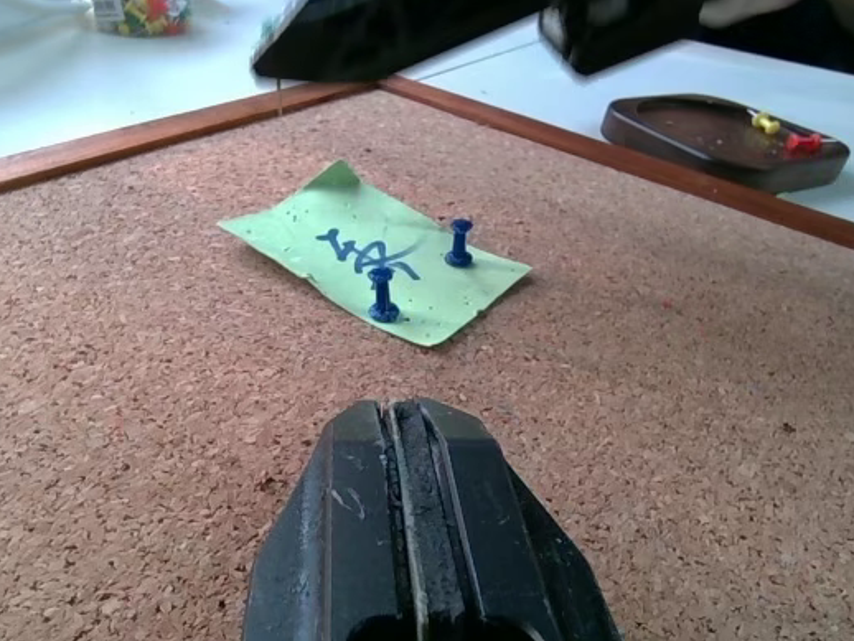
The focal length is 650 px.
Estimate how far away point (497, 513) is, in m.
0.07
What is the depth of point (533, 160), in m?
0.25
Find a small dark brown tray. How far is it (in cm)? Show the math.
Position in the image: (706, 134)
Opposite edges: (612, 103), (837, 174)
Span in the image = √((837 − 612)² + (174 − 103)²) = 236 px
Physical span ≈ 10.1 cm
Distance = focal length × physical span ÷ span in the image = 650 × 10.1 ÷ 236 = 27.8 cm
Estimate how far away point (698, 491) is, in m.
0.12
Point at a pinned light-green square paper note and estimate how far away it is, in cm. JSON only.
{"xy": [376, 224], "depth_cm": 19.5}
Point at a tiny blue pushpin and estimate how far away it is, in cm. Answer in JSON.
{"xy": [457, 257], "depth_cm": 18.1}
